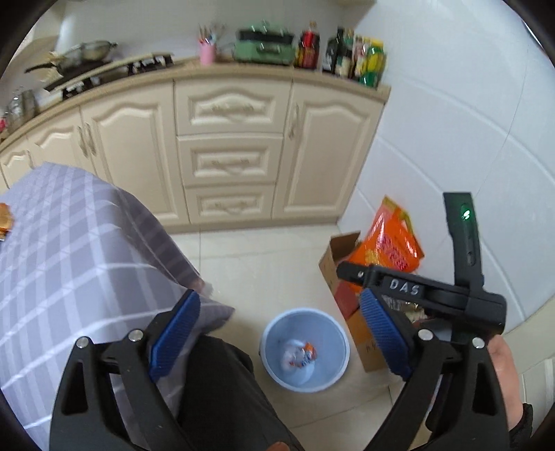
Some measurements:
So which is further, the light blue bin located at (335, 333) or the crushed orange can located at (309, 350)?
=> crushed orange can
How far is it from the white plastic wad located at (291, 359) over to the orange bag located at (392, 243)? Use centimetres. Leave out the unit.
=> 56.4
How far away does the white plastic wad located at (291, 359) sit from the point where this was shot? Use centimetres. Leave out the unit.
=> 65.3
From this vantage point, how far off is the orange bag located at (392, 243)? Use centimetres. Leave out the unit.
=> 73.1
Tell me the distance from the camera to the spot at (197, 261). Use centimetres. Leave out the unit.
=> 94.8
Is it the spot at (237, 361) or the spot at (316, 294) that's farther from the camera?
=> spot at (316, 294)
Can you see whether the spot at (215, 226) or the spot at (231, 83) is farther from the camera?
=> spot at (215, 226)
Is the spot at (441, 192) nearer than 120 centimetres to the camera or not?
=> yep
